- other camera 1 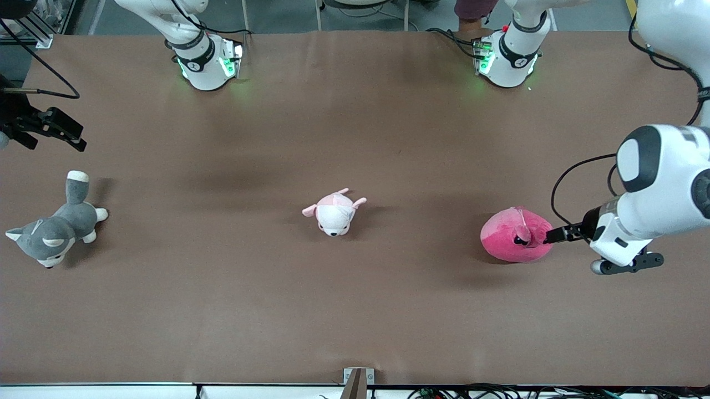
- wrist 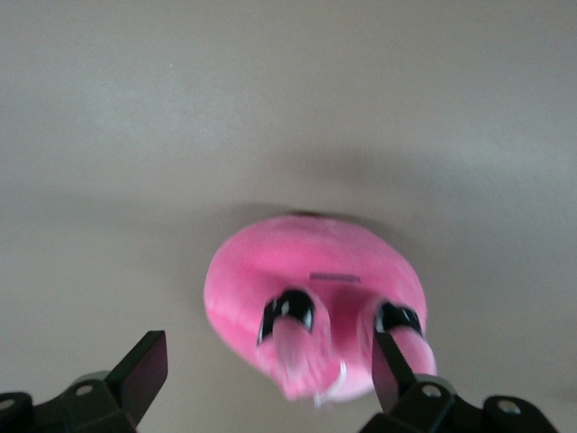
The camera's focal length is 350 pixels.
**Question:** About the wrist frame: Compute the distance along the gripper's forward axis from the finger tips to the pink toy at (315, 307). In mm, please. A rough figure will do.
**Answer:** 45 mm

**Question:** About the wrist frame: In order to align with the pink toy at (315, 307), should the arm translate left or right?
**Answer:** right

